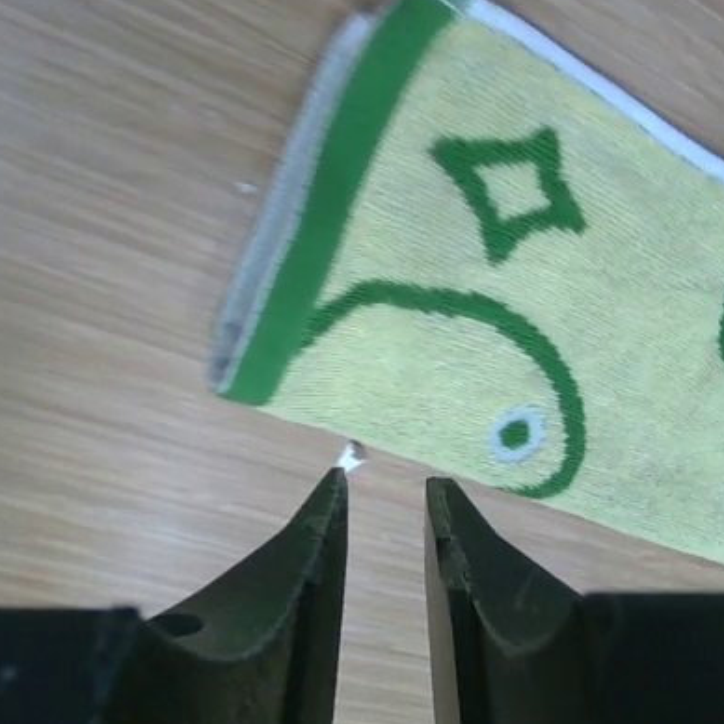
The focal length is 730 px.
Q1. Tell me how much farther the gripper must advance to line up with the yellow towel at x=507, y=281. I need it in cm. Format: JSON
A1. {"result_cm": 7.8}

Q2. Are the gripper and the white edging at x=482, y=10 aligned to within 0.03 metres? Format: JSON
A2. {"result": false}

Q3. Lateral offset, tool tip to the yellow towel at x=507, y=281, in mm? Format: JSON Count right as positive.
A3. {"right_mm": 33}

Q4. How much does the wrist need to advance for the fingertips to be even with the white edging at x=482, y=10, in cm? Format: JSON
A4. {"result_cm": 9.5}

